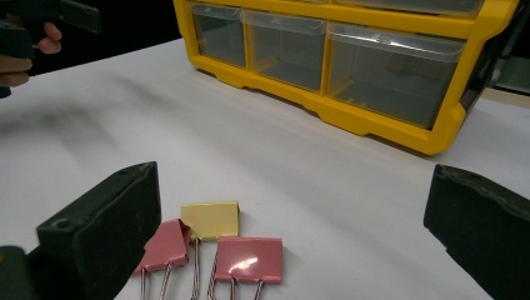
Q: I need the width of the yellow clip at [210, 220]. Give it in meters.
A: 0.026 m
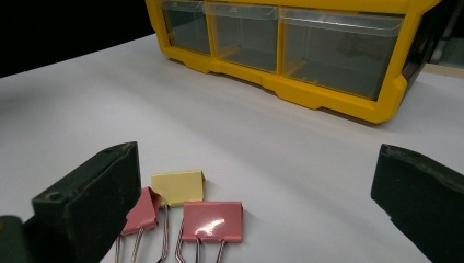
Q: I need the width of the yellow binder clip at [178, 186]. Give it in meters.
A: 0.027 m
